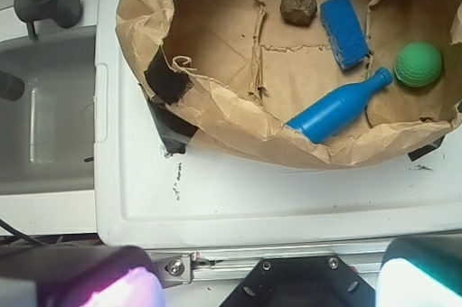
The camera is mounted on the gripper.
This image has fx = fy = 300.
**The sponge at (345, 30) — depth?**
270 millimetres.

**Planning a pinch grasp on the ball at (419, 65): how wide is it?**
41 millimetres.

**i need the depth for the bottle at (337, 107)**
258 millimetres.

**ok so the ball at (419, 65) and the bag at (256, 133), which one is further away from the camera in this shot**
The ball.

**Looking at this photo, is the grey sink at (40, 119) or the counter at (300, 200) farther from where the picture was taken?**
The grey sink.

